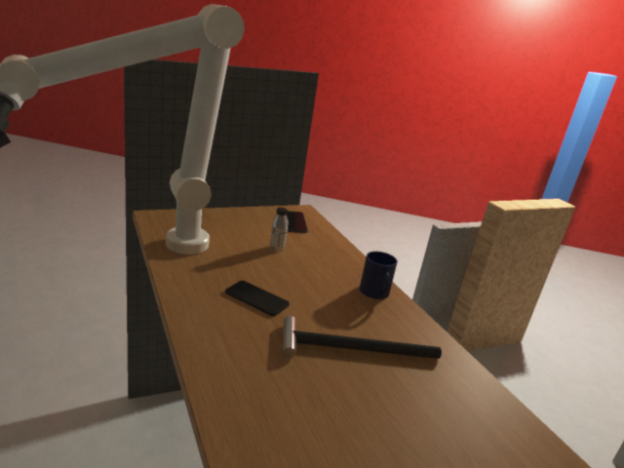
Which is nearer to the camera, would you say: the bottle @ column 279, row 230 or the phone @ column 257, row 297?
The phone.
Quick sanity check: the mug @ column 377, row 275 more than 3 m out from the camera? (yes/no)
No.
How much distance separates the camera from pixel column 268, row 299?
1.16 m.
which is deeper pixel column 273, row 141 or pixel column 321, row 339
Pixel column 273, row 141.
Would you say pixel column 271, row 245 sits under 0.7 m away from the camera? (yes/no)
No.
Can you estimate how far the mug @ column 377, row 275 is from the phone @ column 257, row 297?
0.30 m.
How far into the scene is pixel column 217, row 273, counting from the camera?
1.25 m.
